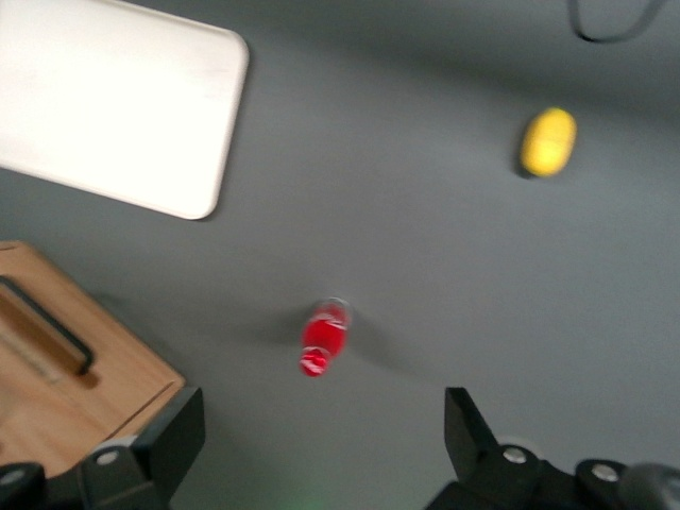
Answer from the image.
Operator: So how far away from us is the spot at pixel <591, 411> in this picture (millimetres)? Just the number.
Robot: 628
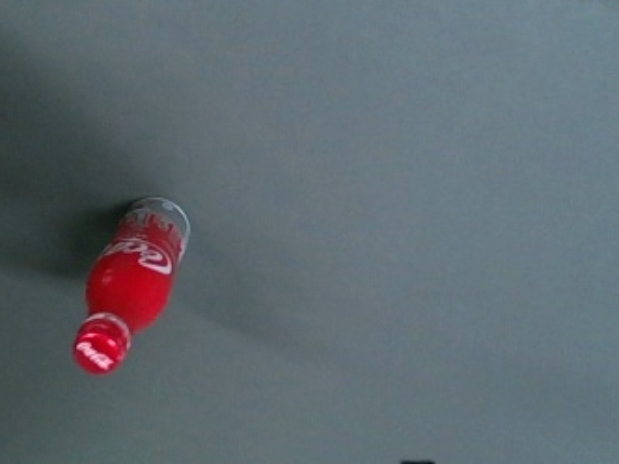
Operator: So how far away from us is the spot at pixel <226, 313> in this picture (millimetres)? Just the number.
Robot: 587
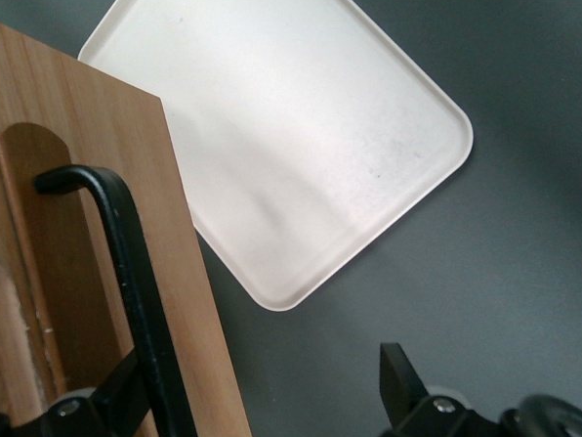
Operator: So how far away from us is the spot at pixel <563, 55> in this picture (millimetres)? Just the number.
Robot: 315
